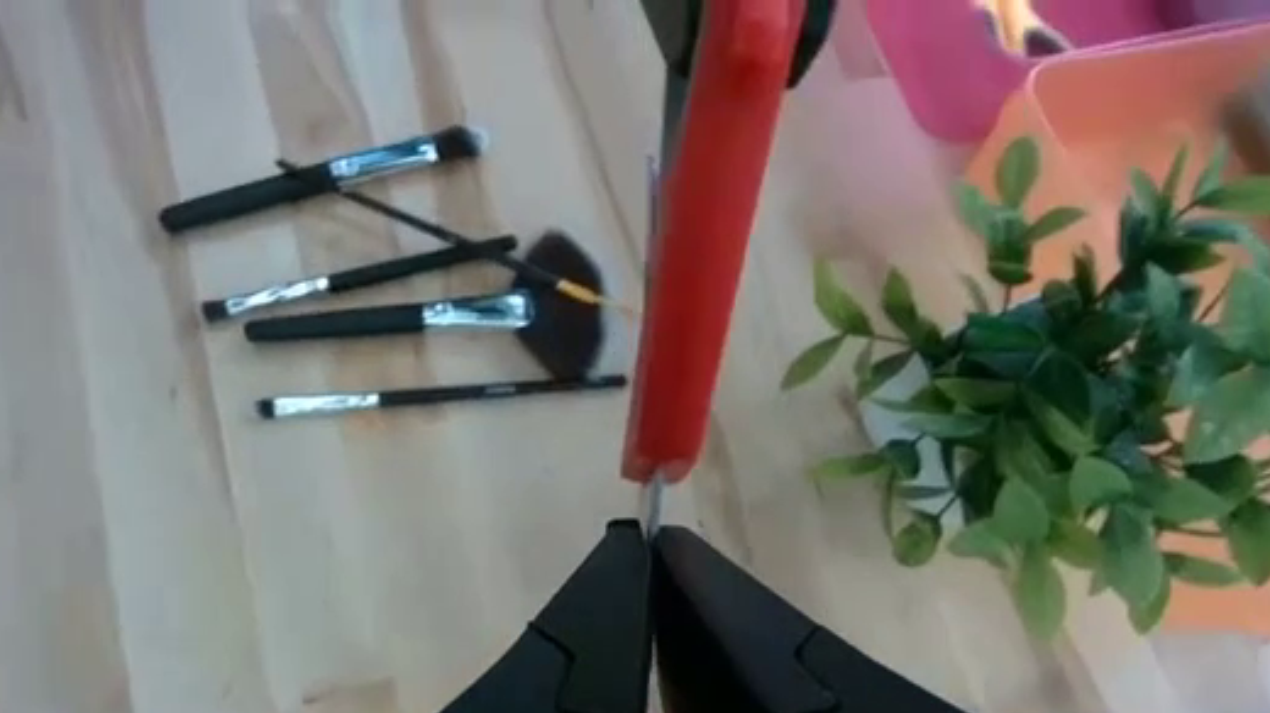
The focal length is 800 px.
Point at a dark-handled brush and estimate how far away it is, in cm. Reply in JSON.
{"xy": [455, 142], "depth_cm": 36.0}
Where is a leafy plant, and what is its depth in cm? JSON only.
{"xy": [1107, 399], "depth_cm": 22.3}
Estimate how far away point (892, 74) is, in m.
0.41
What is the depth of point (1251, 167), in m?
0.42
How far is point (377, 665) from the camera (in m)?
0.30
